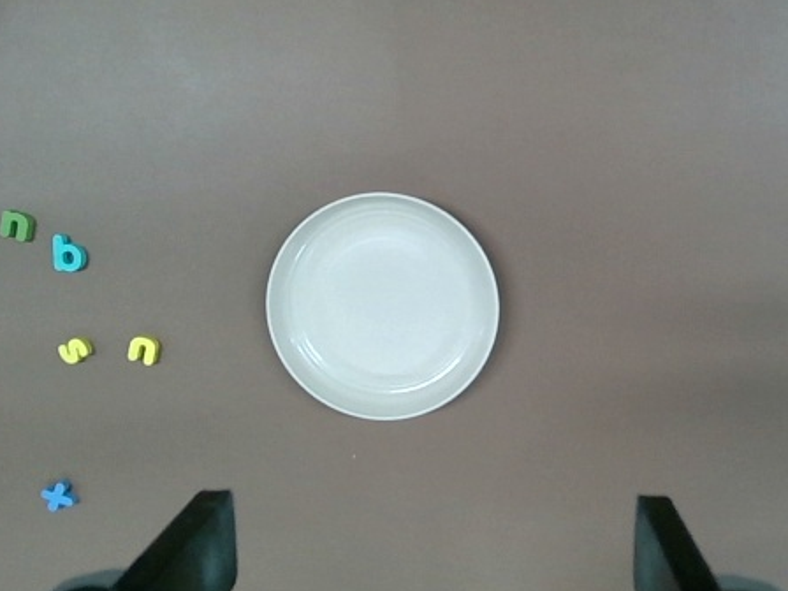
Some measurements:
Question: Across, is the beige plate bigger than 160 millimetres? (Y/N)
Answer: Y

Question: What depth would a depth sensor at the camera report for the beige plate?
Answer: 600 millimetres

